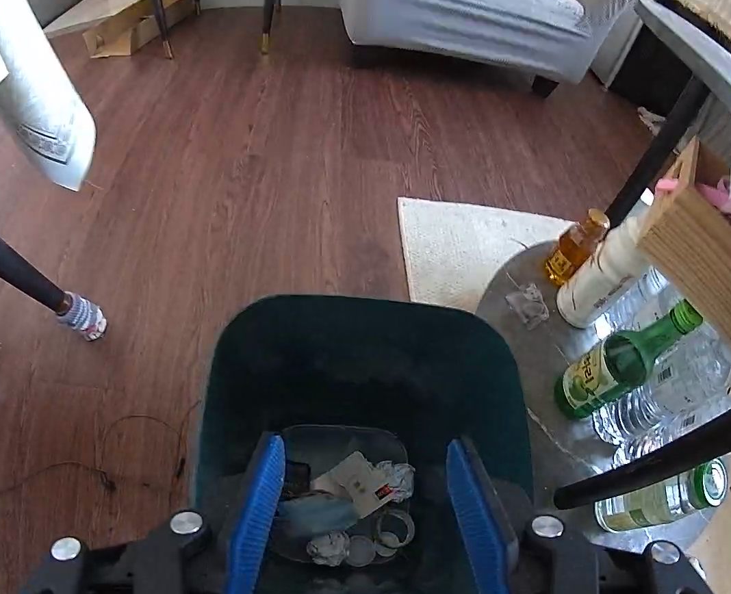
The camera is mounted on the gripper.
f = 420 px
<question>Is it the case that pixel (390, 367) lies farther from the camera than pixel (295, 155)? Return a boolean.</question>
<answer>False</answer>
<question>How far away from the viewer does pixel (588, 288) sit? In centimetres, please. Reply in plain English.</question>
<answer>I'd estimate 45.9 centimeters.</answer>
<question>ok so pixel (74, 300) and pixel (139, 114), which one is further away from the camera in this shot
Reply in plain English.</question>
<answer>Pixel (139, 114), it's more distant.</answer>
<question>is pixel (543, 524) closer than 16 centimeters to the camera
Return a boolean.</question>
<answer>True</answer>
